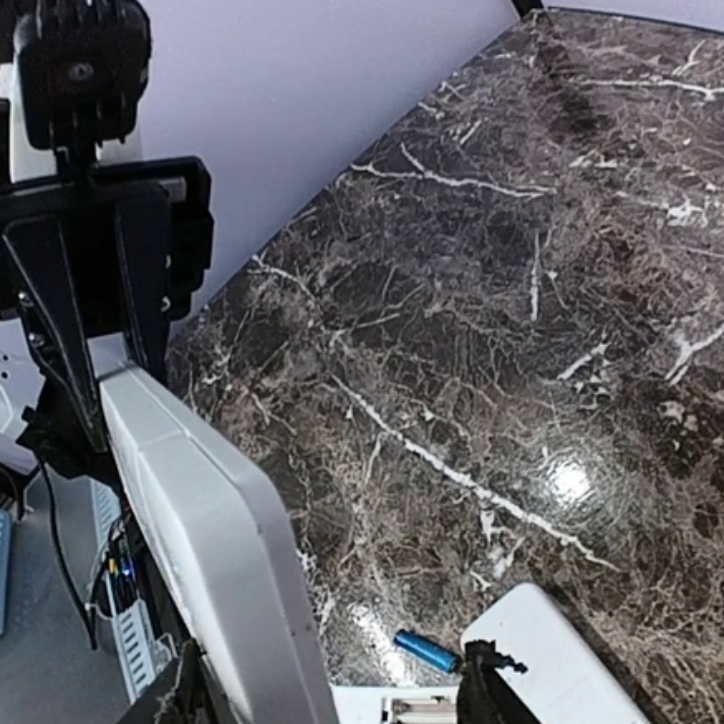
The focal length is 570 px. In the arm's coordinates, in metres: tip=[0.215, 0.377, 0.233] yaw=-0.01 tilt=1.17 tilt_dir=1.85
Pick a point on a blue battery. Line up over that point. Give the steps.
Blue battery: pixel (411, 641)
Spot straight below the gripper: (329, 686)
Gap right in the image ≈ -0.089 m, ignoring height (the point only appears right of the landing spot because of the viewpoint)
Gap up in the image ≈ 0.055 m
Image right, in the arm's axes = (cos(yaw), sin(yaw)) = (cos(-0.01), sin(-0.01)) = (1.000, -0.010)
Image up, in the arm's axes = (-sin(yaw), cos(yaw)) = (0.010, 1.000)
Move = gap right × image right + gap up × image up = -0.089 × (1.000, -0.010) + 0.055 × (0.010, 1.000) = (-0.088, 0.056) m
Goal = tip + move = (0.215, 0.377) + (-0.088, 0.056) = (0.127, 0.433) m
Distance to move = √((-0.088)² + 0.056²) = 0.104 m
Lined up before the move (within 0.02 m)? 0.104 ≥ 0.02, so no
